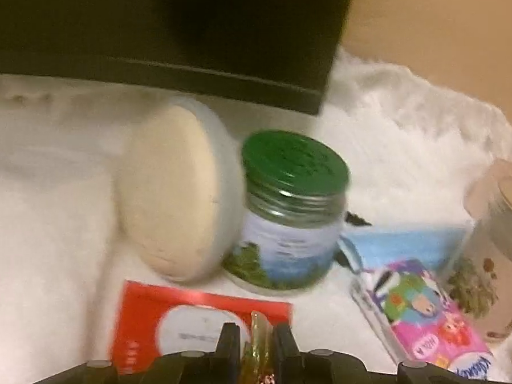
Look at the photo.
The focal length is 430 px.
Which way should the wrist shift in the image, left or right, to go from hovering above the pink tissue packet at (414, 316) to hovering above the green-lidded jar?
Answer:
Left.
If the green-lidded jar had been mistakenly moved to exactly where the pink tissue packet at (414, 316) is, which way would it need to go back in the image, right or left?
Answer:
Left.
To crop the pink tissue packet at (414, 316) out of the photo while keeping the green-lidded jar, which edge should you trim from: bottom or top?
Answer:
Bottom.
